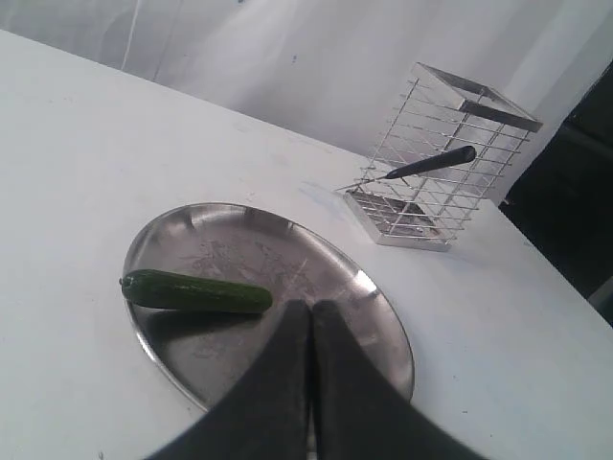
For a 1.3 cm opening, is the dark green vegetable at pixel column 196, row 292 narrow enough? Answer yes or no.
No.
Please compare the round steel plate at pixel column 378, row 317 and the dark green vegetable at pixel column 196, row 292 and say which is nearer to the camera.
dark green vegetable
